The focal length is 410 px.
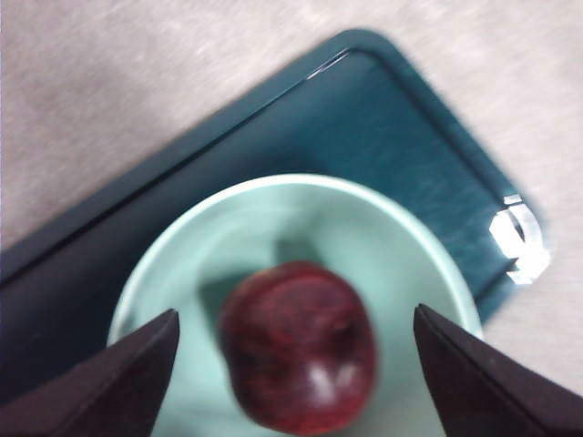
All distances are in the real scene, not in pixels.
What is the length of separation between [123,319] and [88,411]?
0.157 feet

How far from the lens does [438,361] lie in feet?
0.342

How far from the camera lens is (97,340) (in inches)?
6.75

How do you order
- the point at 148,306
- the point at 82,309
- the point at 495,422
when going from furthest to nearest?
the point at 82,309 > the point at 148,306 > the point at 495,422

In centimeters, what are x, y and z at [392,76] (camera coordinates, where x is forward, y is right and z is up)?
(22.8, 5.1, 7.9)

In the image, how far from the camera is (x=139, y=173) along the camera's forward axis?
0.187 meters

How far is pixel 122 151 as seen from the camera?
7.59 inches

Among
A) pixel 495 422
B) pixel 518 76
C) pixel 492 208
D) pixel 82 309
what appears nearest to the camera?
pixel 495 422

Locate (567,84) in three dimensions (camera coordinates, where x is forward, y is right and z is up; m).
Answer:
(0.255, 0.165, 0.083)

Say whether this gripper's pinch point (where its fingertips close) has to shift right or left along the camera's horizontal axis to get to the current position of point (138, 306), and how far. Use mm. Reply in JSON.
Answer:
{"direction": "left", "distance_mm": 52}

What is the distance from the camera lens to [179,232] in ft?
0.436

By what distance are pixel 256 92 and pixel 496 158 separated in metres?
0.138

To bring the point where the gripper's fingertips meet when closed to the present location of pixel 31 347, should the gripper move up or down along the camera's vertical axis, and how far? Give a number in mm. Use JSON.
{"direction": "down", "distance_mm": 22}

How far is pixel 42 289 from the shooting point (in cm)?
17.1

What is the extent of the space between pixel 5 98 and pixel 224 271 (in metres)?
0.127

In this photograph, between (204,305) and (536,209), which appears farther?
(536,209)

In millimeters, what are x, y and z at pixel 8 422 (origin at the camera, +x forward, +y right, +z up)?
(69, -49, -34)

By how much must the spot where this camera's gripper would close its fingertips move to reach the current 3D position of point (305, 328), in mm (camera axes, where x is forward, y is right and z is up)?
(21, 2, -8)

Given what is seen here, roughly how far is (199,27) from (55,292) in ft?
0.476

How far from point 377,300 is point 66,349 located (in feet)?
0.424

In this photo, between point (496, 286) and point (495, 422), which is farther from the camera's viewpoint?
point (496, 286)

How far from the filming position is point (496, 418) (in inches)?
3.17

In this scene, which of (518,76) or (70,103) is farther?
(518,76)

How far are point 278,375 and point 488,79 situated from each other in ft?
0.681

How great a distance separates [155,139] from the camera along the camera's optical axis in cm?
19.7

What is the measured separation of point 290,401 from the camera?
5.46 inches

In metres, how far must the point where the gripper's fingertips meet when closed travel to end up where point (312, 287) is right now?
0.030
